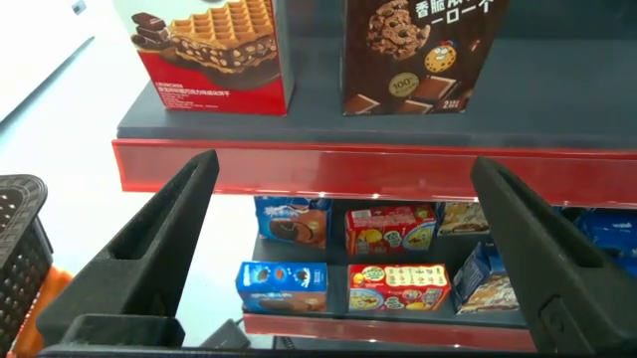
So how far away from us is pixel (572, 181) in this picture in millimetres?
221
What distance separates pixel (613, 281) from the camera in millimetres?
74
Along the viewing direction, how far away is pixel (539, 221) in millimetres?
94
how far is it pixel (546, 225) to pixel (572, 181)
[millimetres]
170
In this photo, does pixel (461, 168) lie less than 510 millimetres from the point the shot was taken from? Answer yes or no.
yes
How much farther into the scene does pixel (306, 219) lie than pixel (546, 225) in millimetres?
471
How far are pixel (545, 144) and pixel (539, 221) from each other in millimetres?
158
Let me know the depth of pixel (545, 144). [millimetres]
218
